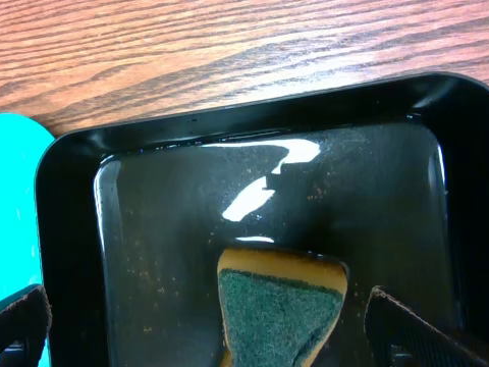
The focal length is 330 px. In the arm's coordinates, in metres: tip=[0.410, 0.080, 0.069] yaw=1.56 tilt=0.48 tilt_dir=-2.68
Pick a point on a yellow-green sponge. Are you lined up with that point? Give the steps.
Yellow-green sponge: pixel (279, 305)
Spot straight below the gripper: (233, 261)
Gap right in the image ≈ 0.020 m
Gap up in the image ≈ -0.015 m
Image right, in the arm's axes = (cos(yaw), sin(yaw)) = (cos(1.56), sin(1.56)) = (0.011, 1.000)
Image up, in the arm's axes = (-sin(yaw), cos(yaw)) = (-1.000, 0.011)
Move = gap right × image right + gap up × image up = 0.020 × (0.011, 1.000) + (-0.015) × (-1.000, 0.011) = (0.015, 0.020) m
Target = tip + move = (0.410, 0.080) + (0.015, 0.020) = (0.425, 0.100) m
Distance to move = √(0.015² + 0.020²) = 0.025 m
Lined up (within 0.02 m)? 0.025 ≥ 0.02, so no
